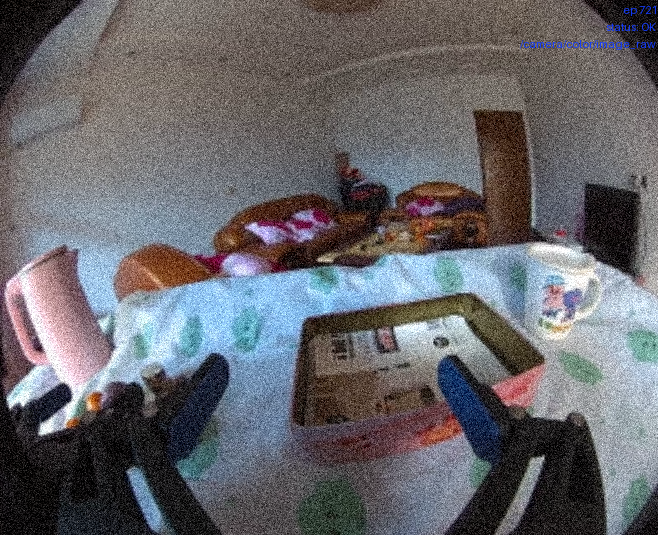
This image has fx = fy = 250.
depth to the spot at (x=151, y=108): 1592 mm
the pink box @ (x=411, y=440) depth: 145 mm
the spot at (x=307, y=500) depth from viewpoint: 123 mm
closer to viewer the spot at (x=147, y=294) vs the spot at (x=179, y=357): the spot at (x=179, y=357)
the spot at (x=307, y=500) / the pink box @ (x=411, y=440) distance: 84 mm
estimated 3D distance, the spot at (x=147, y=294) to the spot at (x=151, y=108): 2648 mm
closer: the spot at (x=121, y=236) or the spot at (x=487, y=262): the spot at (x=487, y=262)
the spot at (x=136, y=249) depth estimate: 1812 mm
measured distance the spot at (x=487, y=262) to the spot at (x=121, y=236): 2549 mm
